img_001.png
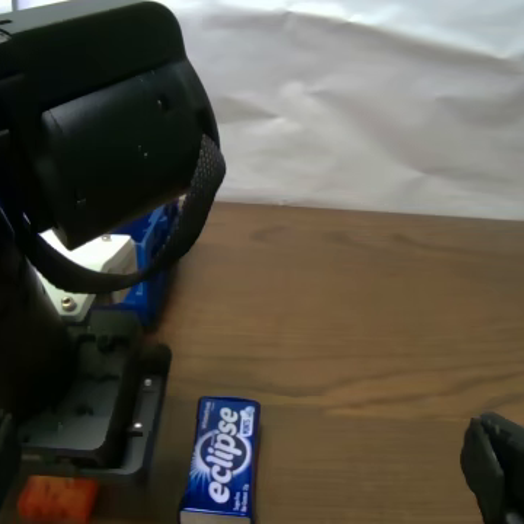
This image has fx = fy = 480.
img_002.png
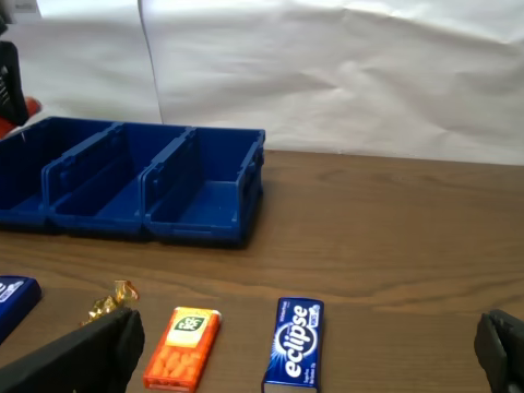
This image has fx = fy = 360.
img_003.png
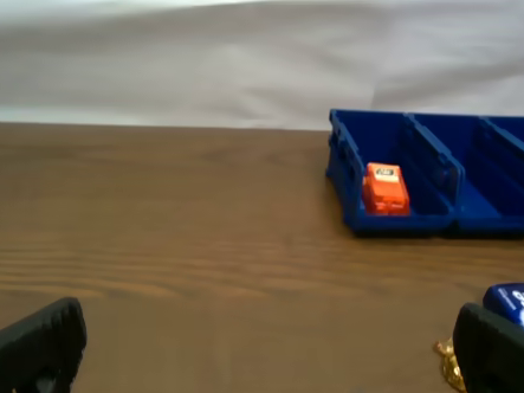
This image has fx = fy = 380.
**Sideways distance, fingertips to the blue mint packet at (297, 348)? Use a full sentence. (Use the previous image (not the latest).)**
In the left-right direction, the blue mint packet at (297, 348) is displaced from the claw by 1.4 cm left.

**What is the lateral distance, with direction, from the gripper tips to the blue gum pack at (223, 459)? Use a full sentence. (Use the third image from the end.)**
The off-center distance of the blue gum pack at (223, 459) from the gripper centerline is 1.5 cm left.

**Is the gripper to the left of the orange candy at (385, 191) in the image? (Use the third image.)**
yes

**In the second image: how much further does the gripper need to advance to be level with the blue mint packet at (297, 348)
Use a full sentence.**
Along where the gripper points, the separation between its tips and the blue mint packet at (297, 348) is 10.2 cm.

